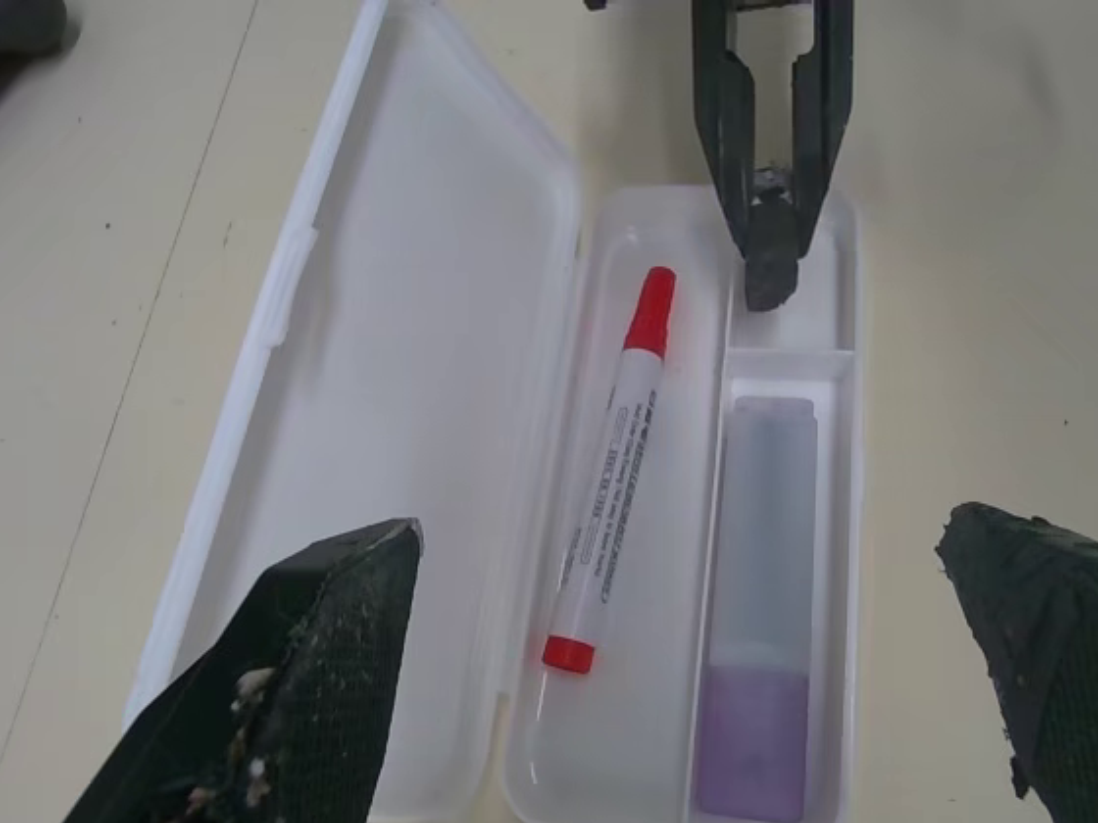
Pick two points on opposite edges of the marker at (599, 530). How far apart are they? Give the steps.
Actual size ≈ 12.7 cm
Endpoints: (566, 671), (662, 269)
Size in pixels = √((662 - 566)² + (671 - 269)²) = 413 px
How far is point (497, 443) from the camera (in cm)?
22.3
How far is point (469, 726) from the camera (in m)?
0.212
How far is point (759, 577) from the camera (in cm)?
21.3
